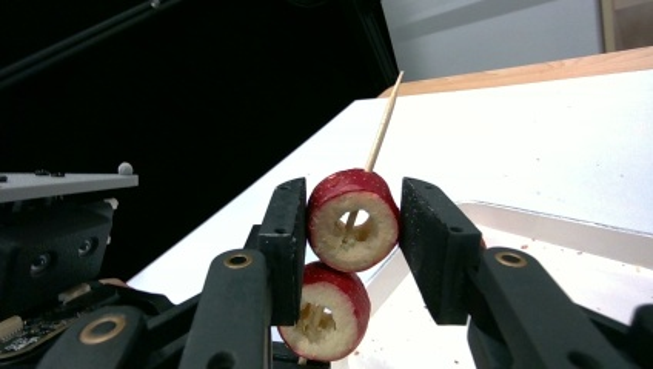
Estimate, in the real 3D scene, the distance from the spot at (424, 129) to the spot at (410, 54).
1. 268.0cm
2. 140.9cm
2. 140.9cm
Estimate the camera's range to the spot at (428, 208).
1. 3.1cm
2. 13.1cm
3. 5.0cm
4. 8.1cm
4. 8.1cm
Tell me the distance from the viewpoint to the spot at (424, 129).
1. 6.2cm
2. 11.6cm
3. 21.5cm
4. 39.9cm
4. 39.9cm
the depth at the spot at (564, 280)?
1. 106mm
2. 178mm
2. 178mm
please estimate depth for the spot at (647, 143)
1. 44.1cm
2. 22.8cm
2. 22.8cm
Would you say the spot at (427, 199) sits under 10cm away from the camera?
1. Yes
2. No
1. Yes
